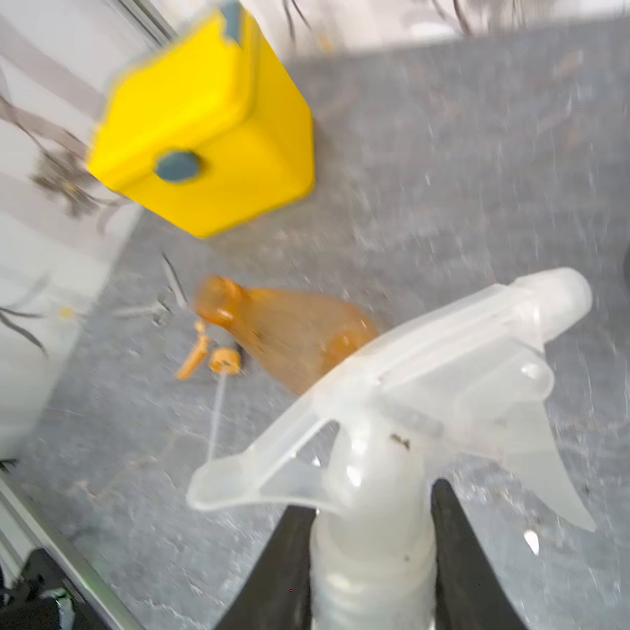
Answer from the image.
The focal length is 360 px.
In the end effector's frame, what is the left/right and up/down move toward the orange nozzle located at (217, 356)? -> 17.2 cm to the left, 13.8 cm down
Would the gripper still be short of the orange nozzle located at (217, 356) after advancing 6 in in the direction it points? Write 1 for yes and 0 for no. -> 1
